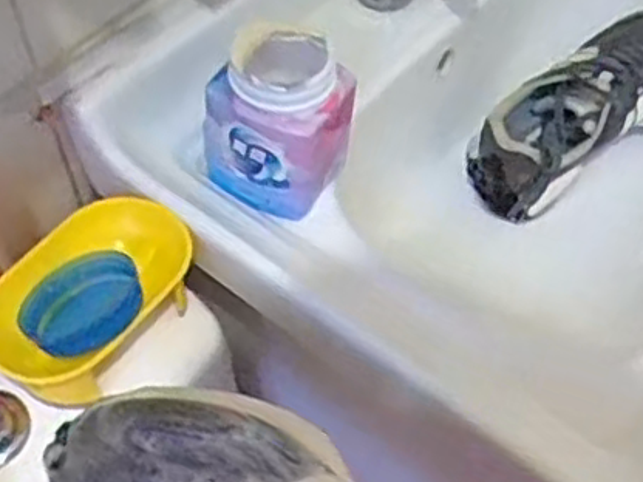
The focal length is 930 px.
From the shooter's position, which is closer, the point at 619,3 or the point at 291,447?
the point at 291,447

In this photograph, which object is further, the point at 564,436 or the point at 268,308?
the point at 268,308

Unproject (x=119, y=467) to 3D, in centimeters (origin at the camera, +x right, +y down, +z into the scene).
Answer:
(-9.2, 10.3, 41.9)

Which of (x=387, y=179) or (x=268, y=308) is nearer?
(x=268, y=308)

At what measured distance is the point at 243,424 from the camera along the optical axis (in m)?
0.437

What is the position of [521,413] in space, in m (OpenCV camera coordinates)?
(0.122, 0.105, 0.569)

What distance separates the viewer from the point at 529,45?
923 mm

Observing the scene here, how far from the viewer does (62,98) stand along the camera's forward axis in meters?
0.664

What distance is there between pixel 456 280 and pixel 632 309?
5.38 inches

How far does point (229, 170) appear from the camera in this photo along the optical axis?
2.220ft

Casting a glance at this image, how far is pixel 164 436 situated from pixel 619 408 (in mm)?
307

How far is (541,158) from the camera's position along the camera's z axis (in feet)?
2.615

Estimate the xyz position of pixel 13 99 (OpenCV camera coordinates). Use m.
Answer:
(-0.214, -0.098, 0.637)

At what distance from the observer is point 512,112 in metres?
0.833

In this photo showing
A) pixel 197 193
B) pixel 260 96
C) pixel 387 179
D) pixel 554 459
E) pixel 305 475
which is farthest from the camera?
pixel 387 179

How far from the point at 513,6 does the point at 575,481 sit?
521mm

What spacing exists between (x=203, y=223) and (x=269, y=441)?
0.774 feet

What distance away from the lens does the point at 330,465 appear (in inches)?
17.81

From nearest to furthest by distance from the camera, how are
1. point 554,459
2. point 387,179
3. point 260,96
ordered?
point 554,459 → point 260,96 → point 387,179

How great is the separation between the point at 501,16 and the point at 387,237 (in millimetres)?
310

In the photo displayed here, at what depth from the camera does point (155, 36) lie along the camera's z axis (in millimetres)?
698

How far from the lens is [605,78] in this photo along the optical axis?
2.682 ft

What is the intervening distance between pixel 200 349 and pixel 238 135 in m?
0.157
